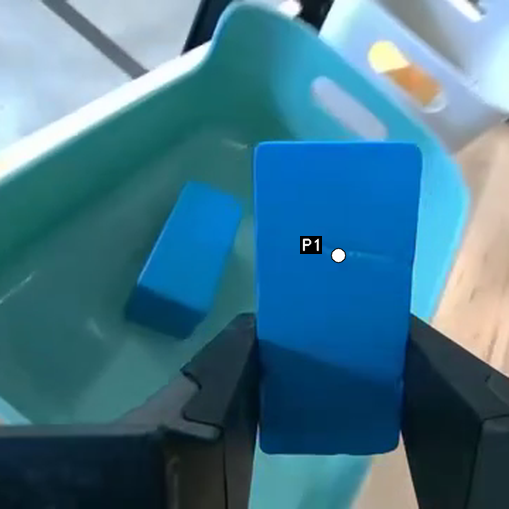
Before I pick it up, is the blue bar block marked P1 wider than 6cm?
No.

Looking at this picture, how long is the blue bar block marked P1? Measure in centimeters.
6.3cm.

